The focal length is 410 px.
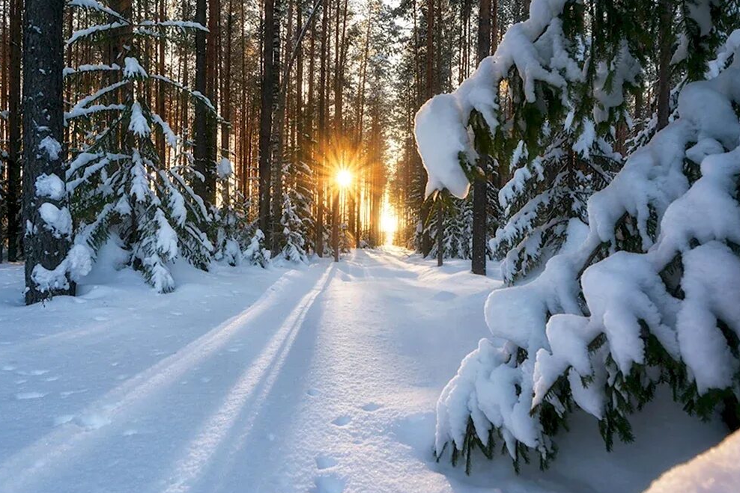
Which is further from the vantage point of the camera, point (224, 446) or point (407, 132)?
point (407, 132)

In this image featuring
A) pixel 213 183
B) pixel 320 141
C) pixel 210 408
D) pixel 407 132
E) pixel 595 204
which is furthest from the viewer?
pixel 407 132

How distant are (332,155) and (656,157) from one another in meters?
18.1

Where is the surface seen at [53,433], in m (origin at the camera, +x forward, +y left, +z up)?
(2.15, 1.60, -0.95)

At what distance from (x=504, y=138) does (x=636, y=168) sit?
1.78 ft

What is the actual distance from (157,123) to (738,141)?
24.3 ft

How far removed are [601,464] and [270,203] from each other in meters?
12.9

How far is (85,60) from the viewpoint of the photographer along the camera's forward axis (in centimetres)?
1855

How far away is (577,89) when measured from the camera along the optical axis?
182 cm

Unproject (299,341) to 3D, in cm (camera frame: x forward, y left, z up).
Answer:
(430, 72, -99)

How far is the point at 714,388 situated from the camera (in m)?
1.07

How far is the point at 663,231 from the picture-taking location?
126cm

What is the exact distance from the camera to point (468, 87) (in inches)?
72.3

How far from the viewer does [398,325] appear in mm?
5058

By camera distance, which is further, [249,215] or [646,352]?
[249,215]

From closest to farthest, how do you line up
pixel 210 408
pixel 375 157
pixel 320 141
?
pixel 210 408, pixel 320 141, pixel 375 157

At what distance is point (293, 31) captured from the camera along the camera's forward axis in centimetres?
1757

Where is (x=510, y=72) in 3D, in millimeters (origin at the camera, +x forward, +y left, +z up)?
(1835, -643, 797)

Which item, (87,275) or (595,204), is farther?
(87,275)

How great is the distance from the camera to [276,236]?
1456cm

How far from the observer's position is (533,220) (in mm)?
4735

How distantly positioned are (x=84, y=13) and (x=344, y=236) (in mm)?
16235

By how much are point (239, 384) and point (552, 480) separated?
215cm
